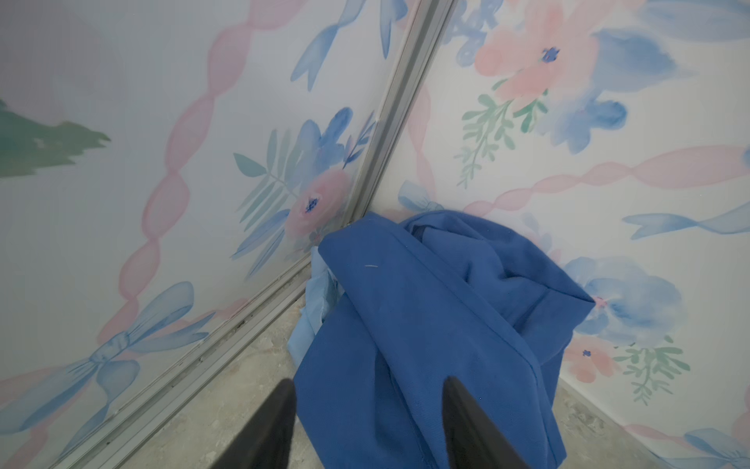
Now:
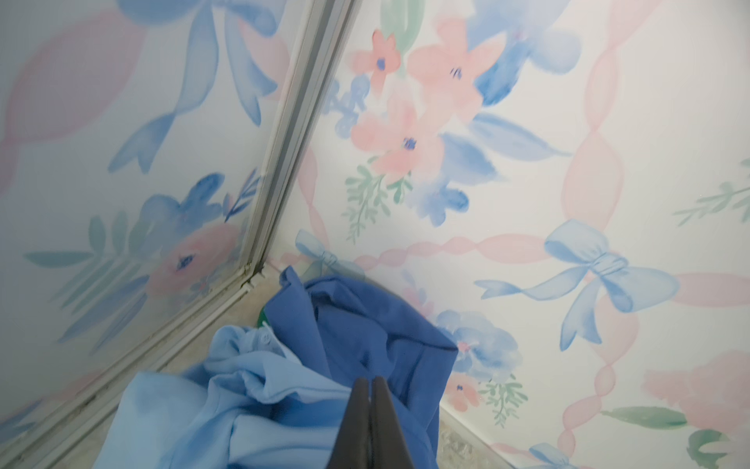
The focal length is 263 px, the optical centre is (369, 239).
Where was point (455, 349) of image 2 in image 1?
[589, 300]
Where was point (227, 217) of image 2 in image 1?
[345, 164]
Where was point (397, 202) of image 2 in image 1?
[526, 130]
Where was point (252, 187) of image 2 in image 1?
[367, 133]
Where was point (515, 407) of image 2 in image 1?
[667, 379]
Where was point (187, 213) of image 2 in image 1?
[323, 149]
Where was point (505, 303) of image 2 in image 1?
[668, 242]
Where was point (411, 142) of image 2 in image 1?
[553, 52]
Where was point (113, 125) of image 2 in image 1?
[302, 26]
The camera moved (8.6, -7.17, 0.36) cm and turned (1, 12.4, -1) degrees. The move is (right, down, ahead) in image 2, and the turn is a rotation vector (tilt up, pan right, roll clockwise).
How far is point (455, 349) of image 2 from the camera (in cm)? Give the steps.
In image 1: (589, 300)
Lens distortion: small
With the camera's turn undone = (589, 300) rotated by (-1, -12.4, 1) degrees = (506, 299)
Parallax in x = 506 - 455 = 51 px
Pixels from centre = 506 - 369 = 137 px
Depth = (focal length * move right - pixels from centre * move ahead) / parallax = (263 * 8.6 - 137 * 0.36) / 51 = (2261.8 - 49.32) / 51 = 2212.48 / 51 = 43.4 cm
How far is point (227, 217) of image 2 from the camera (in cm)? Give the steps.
In image 1: (345, 164)
Lens distortion: small
With the camera's turn undone = (345, 164) rotated by (-1, -12.4, 1) degrees = (287, 165)
Parallax in x = 287 - 227 = 60 px
Pixels from centre = 287 - 369 = -82 px
Depth = (focal length * move right - pixels from centre * move ahead) / parallax = (263 * 8.6 - (-82) * 0.36) / 60 = (2261.8 - (-29.52)) / 60 = 2291.32 / 60 = 38.2 cm
